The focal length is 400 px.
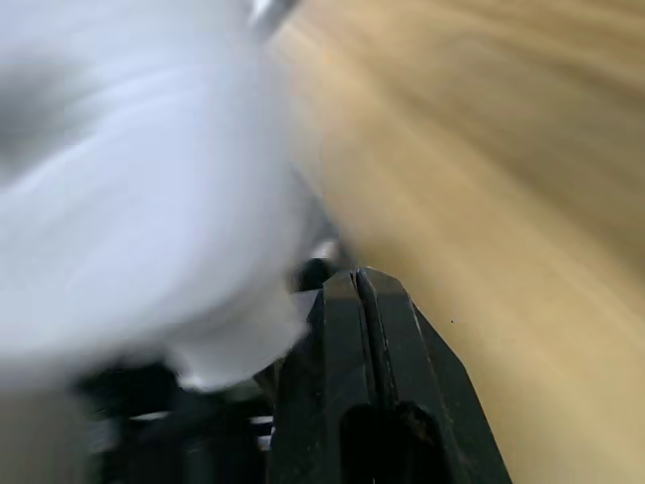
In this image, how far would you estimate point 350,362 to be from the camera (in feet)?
0.209

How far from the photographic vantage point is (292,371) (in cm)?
6.4

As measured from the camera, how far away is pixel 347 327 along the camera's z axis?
0.070 m

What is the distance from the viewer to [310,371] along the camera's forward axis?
6.3 centimetres

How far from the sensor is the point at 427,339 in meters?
0.068

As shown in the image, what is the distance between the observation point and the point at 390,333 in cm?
6.7
